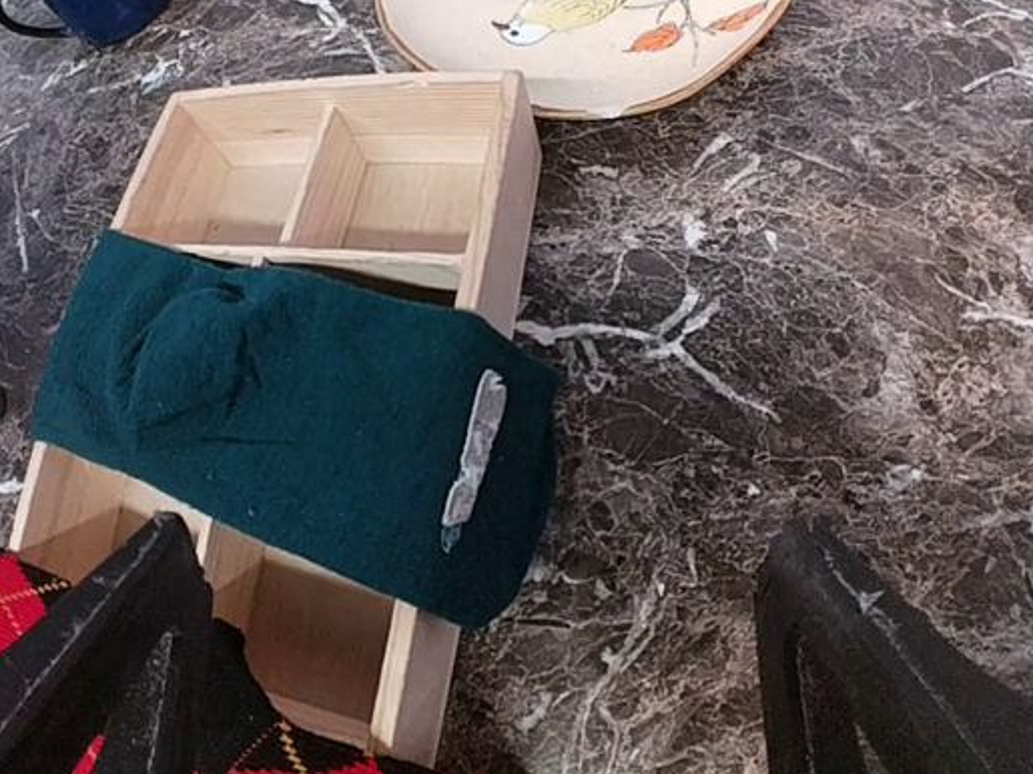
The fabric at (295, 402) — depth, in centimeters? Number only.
19.6

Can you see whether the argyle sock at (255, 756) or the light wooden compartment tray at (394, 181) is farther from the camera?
light wooden compartment tray

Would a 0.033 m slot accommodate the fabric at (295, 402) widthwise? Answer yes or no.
No

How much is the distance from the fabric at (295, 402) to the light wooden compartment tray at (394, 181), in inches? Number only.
5.1

